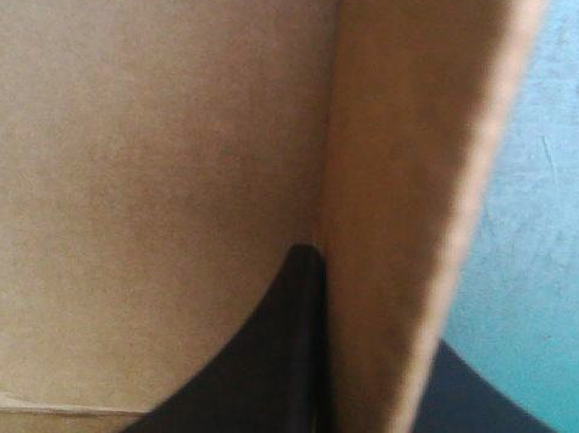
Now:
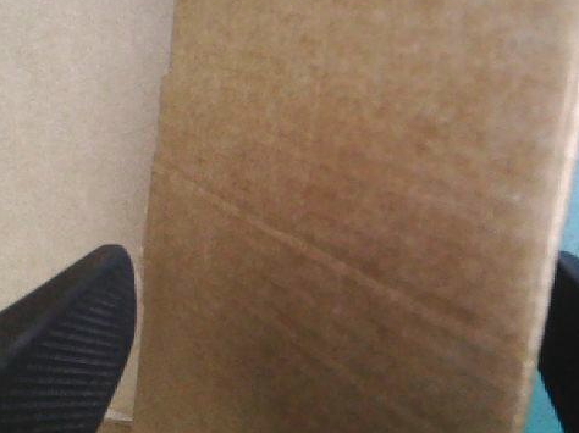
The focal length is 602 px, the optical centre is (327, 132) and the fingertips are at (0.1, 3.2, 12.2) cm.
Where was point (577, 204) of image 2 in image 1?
[526, 115]
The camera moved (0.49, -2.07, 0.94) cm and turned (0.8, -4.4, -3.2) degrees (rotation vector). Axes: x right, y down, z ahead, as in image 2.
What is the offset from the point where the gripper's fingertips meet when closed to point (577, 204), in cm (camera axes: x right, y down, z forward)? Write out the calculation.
Same point in image 1: (526, 115)
Lens distortion: small
Corrected for the turn = (526, 115) rotated by (-0.8, 4.4, 3.2) degrees = (579, 136)
Parallax in y = 136 − 204 = -68 px
Pixels from centre = 136 − 132 = 4 px
Depth = (focal length × move down − pixels from centre × move ahead) / parallax = (602 × (-2.07) − 4 × 0.94) / (-68) = (-1246.14 − 3.76) / (-68) = -1249.9 / (-68) = 18.4 cm
Right of the camera = (x − centre x) × depth / focal length = (577 − 327) × 18.4 / 602 = 7.6 cm
Down from the camera = (y − centre y) × depth / focal length = (204 − 132) × 18.4 / 602 = 2.2 cm
Offset = (right, down, depth) − fingertips = (7.6, 2.2, 18.4) − (0.1, 3.2, 12.2) = (7.5, -1.0, 6.2) cm
Between the fingers? no
